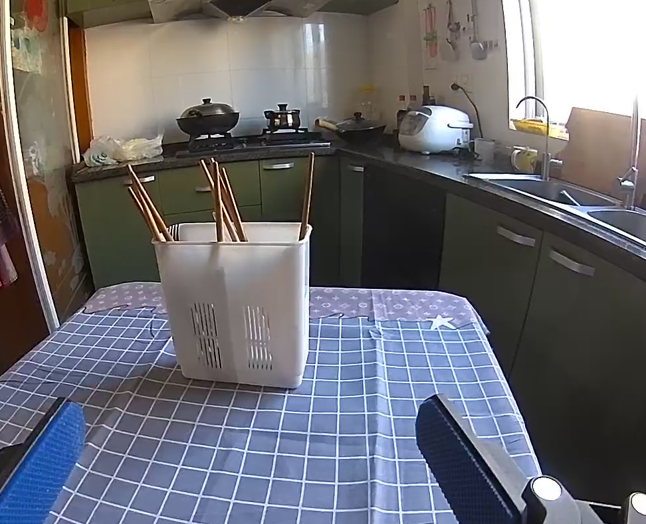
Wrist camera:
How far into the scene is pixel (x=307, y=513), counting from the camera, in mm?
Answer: 262
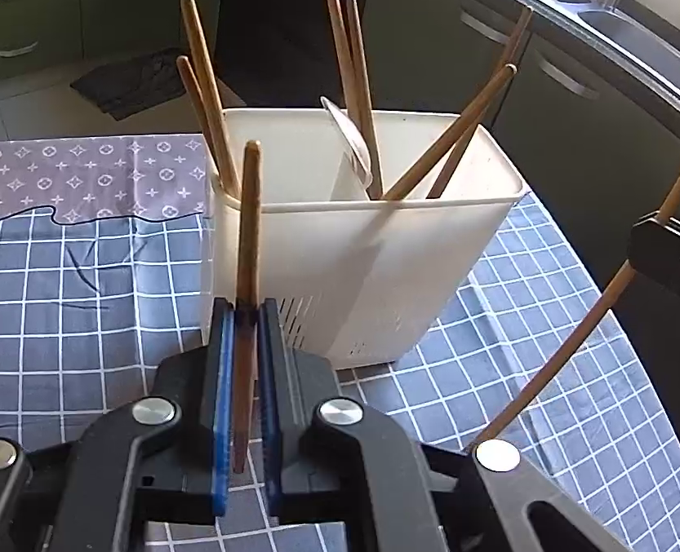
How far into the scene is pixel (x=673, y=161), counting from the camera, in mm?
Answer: 670
